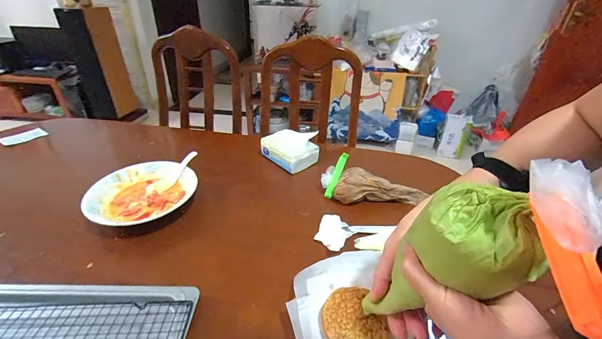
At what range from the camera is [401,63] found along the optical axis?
2.039m

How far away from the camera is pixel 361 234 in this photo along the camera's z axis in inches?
20.91

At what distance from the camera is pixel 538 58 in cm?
184.9

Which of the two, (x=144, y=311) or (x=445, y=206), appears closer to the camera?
(x=445, y=206)

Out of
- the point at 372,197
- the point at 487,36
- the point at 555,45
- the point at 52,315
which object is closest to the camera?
the point at 52,315

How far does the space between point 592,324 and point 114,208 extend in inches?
26.31

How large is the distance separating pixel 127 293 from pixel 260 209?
277 millimetres

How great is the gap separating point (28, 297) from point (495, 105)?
265.5 centimetres

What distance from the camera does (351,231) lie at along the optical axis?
1.761 feet

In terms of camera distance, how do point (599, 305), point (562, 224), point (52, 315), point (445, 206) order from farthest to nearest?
point (52, 315) > point (445, 206) > point (562, 224) > point (599, 305)

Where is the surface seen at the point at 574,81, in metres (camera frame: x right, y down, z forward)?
(1.803, -0.583, 1.882)

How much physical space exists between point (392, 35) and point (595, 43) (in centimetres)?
119.5

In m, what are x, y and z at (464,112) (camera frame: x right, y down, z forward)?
(1.253, -0.432, 2.182)

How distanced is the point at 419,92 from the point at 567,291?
217.1 cm

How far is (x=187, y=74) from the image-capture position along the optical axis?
109.7 centimetres

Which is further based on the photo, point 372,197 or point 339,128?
point 339,128

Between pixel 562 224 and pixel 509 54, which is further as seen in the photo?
pixel 509 54

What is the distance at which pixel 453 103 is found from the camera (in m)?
2.221

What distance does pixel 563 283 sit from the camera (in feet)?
0.514

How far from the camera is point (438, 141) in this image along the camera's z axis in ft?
7.202

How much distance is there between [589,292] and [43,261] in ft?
2.187

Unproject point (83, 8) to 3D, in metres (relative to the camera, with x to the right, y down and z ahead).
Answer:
(-1.531, -1.132, 2.006)

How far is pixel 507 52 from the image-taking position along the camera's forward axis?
6.895 ft
